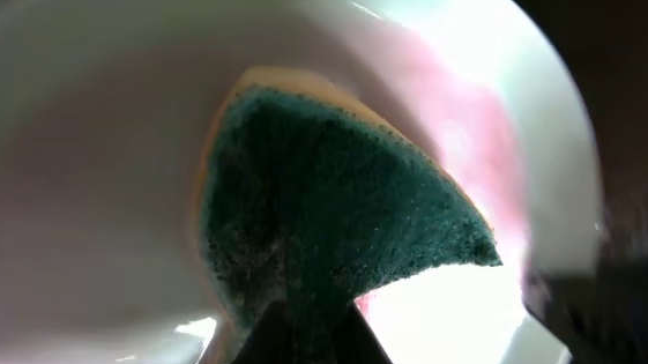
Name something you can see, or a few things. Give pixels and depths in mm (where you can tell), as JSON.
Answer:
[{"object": "sponge", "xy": [333, 202]}, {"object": "plate", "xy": [77, 179], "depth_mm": 83}]

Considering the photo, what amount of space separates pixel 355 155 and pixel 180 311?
0.201ft

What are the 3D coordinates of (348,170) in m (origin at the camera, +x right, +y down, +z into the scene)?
(0.006, -0.003, 0.098)

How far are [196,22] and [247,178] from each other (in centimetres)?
3.7

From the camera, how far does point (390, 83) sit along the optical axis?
0.349 ft

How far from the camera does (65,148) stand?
0.08 m

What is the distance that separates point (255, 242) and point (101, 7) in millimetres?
61

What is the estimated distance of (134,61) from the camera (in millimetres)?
80

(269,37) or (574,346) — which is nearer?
(269,37)

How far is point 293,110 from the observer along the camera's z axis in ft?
0.30

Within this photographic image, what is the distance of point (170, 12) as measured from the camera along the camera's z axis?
0.256ft

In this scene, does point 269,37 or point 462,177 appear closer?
point 269,37

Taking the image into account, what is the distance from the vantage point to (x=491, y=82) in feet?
0.38

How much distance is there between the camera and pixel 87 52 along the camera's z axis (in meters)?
0.08

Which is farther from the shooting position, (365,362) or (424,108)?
(424,108)

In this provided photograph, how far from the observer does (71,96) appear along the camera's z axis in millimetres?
78

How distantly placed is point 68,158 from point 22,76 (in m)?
0.02

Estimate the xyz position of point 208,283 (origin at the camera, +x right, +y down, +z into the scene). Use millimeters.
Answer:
(-30, 27, 97)
